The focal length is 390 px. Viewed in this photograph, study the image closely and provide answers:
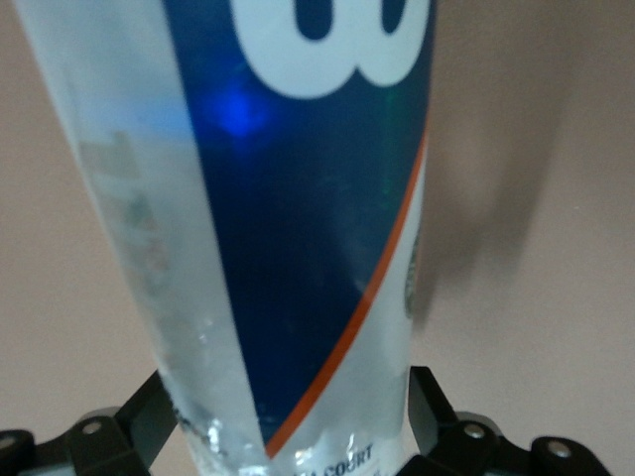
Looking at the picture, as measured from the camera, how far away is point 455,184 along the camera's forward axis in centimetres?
13.3

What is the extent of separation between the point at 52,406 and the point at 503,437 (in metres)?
0.21

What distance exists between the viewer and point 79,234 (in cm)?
14.5

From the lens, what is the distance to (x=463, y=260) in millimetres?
148

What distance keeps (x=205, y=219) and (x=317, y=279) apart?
0.071 feet

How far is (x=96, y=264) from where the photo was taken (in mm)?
152

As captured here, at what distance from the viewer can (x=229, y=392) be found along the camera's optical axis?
0.08 meters

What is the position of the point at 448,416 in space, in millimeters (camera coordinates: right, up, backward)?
(39, -53, -116)

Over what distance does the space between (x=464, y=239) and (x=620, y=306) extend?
0.254ft

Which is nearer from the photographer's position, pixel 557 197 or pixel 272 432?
pixel 272 432

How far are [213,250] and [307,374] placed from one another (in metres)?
0.03

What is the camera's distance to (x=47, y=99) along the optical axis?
0.12m

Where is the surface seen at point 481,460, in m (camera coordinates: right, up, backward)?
(0.039, -0.053, -0.093)

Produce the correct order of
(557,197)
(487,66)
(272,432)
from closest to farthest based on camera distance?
(272,432)
(487,66)
(557,197)

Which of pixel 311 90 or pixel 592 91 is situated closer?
pixel 311 90

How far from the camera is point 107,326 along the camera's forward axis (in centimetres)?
16.8

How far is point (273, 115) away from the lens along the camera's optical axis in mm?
53

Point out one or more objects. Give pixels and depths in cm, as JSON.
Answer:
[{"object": "can", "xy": [298, 228], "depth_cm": 6.3}]
